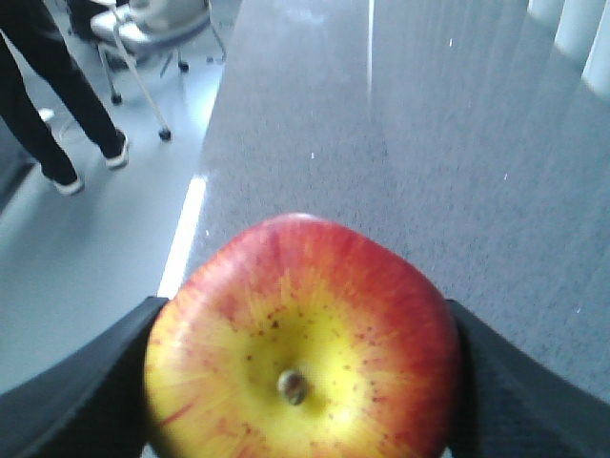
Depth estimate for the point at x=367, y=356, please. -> Roughly 0.092 metres
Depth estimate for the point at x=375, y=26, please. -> Roughly 1.061 metres
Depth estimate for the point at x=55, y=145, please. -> Roughly 2.026 metres
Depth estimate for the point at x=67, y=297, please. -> Roughly 1.695 metres
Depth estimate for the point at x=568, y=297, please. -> Roughly 0.509 metres
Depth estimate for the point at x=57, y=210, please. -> Roughly 2.045 metres
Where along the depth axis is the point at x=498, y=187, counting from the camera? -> Roughly 0.645 metres
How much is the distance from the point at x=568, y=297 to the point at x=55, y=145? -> Roughly 2.063 metres
